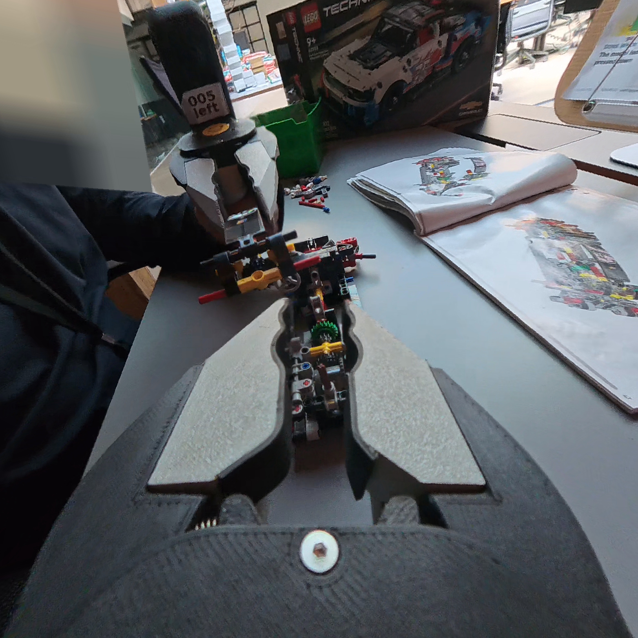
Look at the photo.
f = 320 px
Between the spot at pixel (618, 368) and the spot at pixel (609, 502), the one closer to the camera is the spot at pixel (609, 502).
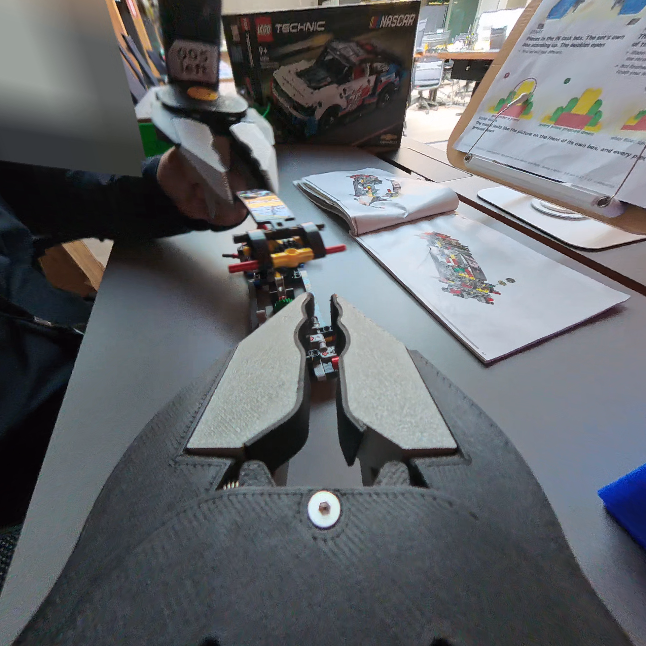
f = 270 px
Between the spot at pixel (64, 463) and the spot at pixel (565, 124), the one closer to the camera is the spot at pixel (64, 463).
